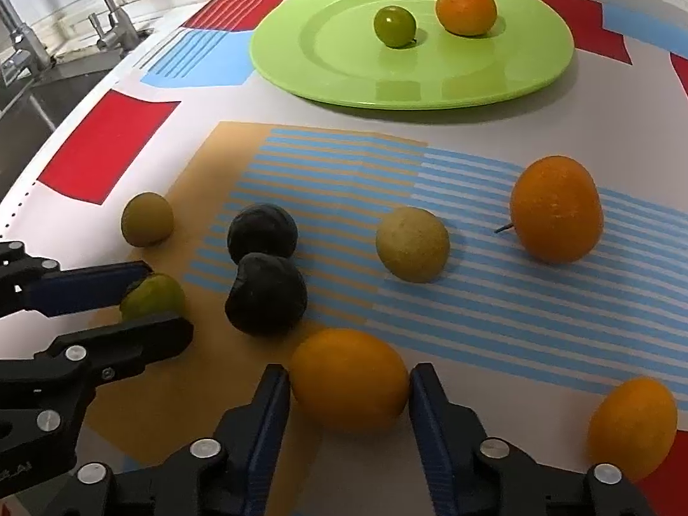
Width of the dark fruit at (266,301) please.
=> 0.027 metres
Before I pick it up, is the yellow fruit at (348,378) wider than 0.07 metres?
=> no
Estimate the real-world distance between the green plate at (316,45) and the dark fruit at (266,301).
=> 0.200 metres
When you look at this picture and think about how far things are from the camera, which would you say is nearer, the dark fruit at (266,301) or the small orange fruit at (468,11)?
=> the dark fruit
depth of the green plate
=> 0.240 metres
